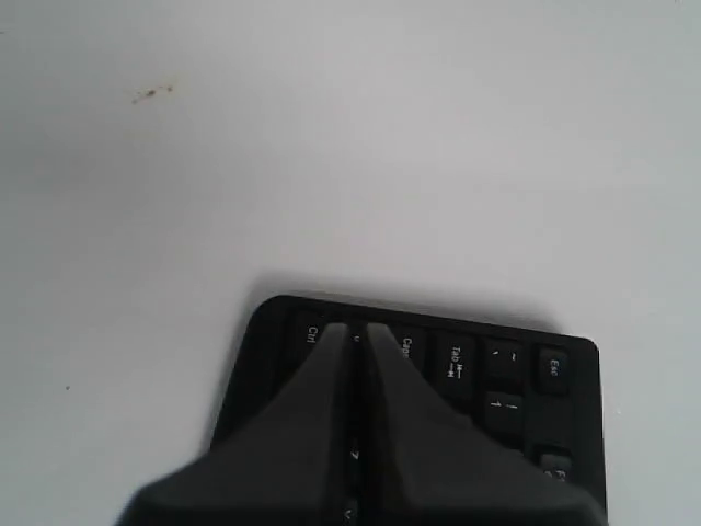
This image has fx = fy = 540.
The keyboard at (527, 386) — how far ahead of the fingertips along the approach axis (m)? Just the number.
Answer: 0.073
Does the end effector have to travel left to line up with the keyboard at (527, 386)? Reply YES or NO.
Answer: NO.
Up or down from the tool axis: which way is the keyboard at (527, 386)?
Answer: down
